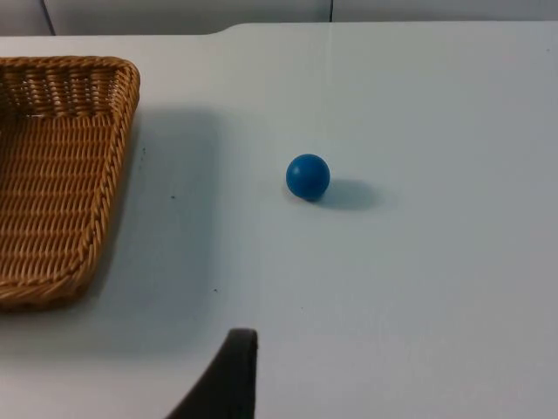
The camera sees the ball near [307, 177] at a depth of 49cm.
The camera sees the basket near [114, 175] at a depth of 48cm.
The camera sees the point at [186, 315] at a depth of 44cm.
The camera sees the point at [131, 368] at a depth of 41cm.
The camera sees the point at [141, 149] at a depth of 57cm.
